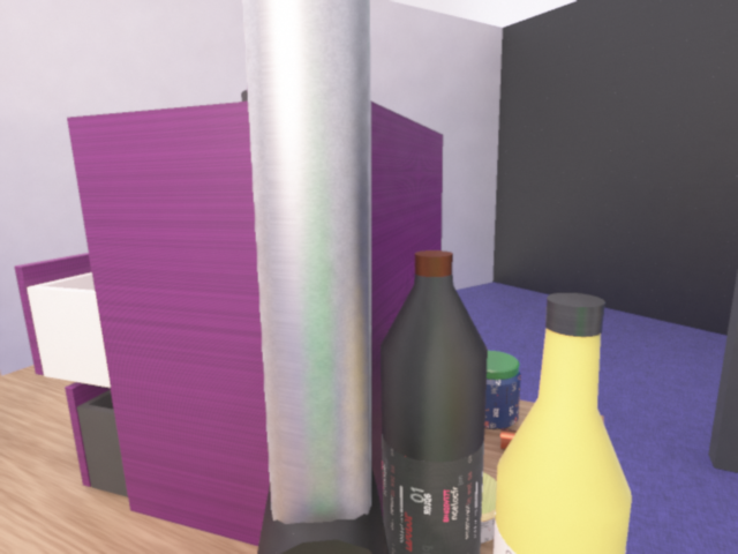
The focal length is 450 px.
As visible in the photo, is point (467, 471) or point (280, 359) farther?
point (467, 471)

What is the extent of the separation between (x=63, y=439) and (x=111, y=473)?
0.659ft

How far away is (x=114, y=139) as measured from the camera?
0.412 metres

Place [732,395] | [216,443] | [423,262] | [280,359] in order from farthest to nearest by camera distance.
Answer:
[732,395], [216,443], [423,262], [280,359]

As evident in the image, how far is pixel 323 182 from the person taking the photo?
217mm

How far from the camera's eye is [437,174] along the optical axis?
0.665 m

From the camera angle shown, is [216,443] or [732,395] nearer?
[216,443]

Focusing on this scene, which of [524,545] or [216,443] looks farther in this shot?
[216,443]

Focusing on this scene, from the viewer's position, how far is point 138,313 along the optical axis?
1.471 feet

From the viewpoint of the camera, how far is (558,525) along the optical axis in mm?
245

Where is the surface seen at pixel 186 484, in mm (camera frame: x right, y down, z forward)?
(-196, 222, 479)

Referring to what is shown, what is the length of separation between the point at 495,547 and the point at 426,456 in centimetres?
7.6

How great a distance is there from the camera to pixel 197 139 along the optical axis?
383 mm

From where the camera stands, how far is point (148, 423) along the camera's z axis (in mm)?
478

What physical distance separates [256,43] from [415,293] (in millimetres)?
207

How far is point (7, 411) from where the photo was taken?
2.474ft

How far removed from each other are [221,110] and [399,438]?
303 millimetres

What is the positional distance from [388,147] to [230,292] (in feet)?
0.653

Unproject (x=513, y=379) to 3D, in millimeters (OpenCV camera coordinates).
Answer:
(212, 149, 654)

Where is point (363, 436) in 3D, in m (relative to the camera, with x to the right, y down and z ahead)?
(-0.003, 0.095, 0.265)

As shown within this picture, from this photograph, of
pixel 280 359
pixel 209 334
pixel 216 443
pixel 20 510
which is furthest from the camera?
pixel 20 510

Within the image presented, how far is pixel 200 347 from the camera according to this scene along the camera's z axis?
0.432 meters

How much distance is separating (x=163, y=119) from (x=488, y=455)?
1.816ft
